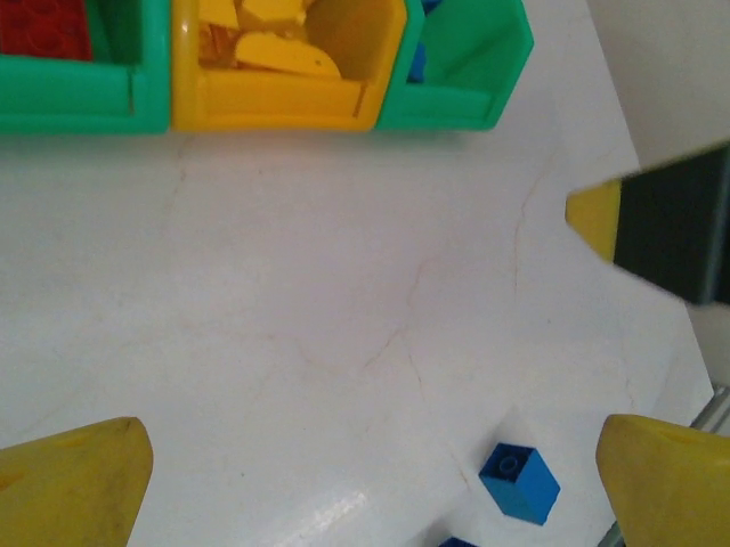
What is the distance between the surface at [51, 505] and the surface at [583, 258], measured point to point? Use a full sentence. Between the surface at [51, 505] and the surface at [583, 258], the distance is 45.9 centimeters.
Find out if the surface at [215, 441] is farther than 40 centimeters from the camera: no
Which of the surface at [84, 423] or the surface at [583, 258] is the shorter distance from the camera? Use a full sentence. Comparing the surface at [84, 423] and the surface at [583, 258], the smaller distance from the camera belongs to the surface at [84, 423].
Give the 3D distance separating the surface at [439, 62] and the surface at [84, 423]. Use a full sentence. The direct distance between the surface at [439, 62] and the surface at [84, 423] works out to 34.1 centimeters.
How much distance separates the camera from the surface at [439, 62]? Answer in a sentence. The camera's distance to the surface at [439, 62] comes out to 36.0 centimeters.
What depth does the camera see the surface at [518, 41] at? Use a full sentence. From where the picture was taken, the surface at [518, 41] is about 30.9 centimeters away.
